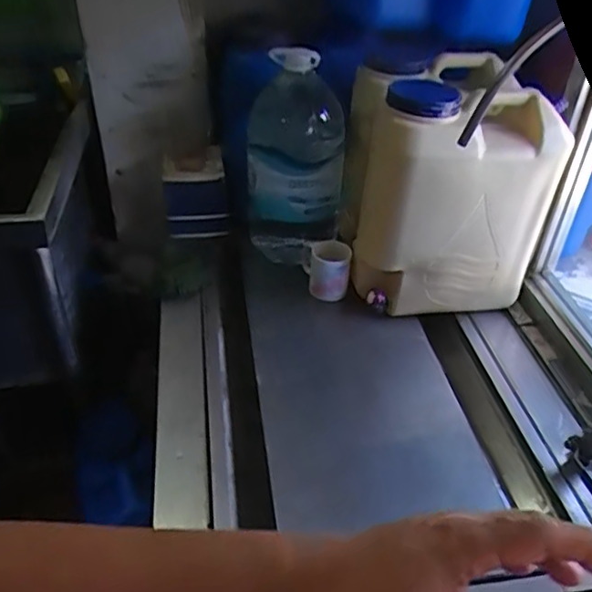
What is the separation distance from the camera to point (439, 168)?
38.42 inches

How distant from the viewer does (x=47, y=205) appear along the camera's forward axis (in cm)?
95.4

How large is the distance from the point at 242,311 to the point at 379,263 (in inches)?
11.04

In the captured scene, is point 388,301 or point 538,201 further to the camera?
point 388,301

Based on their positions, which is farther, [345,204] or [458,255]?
[345,204]

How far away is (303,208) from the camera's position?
4.097ft

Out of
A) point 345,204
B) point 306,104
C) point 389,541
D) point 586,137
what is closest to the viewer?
point 389,541

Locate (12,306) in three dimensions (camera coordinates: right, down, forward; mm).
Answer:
(-531, 21, 1107)

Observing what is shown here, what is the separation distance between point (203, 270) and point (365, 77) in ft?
1.590

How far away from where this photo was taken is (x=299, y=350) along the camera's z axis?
3.699 ft

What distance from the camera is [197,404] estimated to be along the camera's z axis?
98.8cm

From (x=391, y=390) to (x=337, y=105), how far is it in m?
0.560

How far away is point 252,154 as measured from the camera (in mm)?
1190

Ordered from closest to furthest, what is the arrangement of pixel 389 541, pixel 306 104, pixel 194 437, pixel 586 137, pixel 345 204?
pixel 389 541 < pixel 194 437 < pixel 586 137 < pixel 306 104 < pixel 345 204

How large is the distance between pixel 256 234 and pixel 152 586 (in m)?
1.010

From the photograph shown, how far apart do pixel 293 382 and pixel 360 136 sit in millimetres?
488

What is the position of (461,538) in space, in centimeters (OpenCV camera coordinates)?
(8.2, 12.0, 29.3)

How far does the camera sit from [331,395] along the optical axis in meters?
1.058

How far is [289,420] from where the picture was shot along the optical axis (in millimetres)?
999

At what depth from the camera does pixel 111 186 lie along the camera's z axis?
57.04 inches

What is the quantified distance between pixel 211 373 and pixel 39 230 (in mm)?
370

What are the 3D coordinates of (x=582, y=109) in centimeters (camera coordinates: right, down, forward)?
(49.5, -32.3, 102.3)
